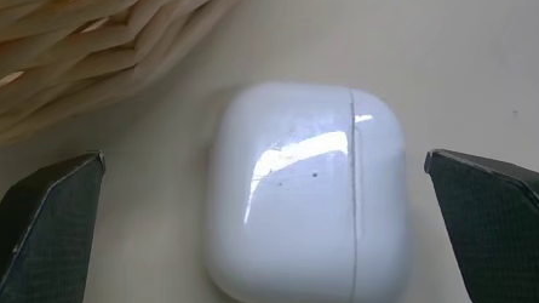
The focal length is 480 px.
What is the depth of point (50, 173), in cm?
8.0
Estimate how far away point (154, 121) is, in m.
0.128
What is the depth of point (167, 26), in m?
0.109
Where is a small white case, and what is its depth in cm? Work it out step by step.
Position in the image: (309, 198)
Endpoints: (207, 194), (407, 206)
Span in pixels = √((407 - 207)² + (206 - 194)²) = 200 px
Physical span ≈ 4.3 cm
Distance from the camera = focal length · physical span / span in pixels = 480 · 4.3 / 200 = 10.3 cm
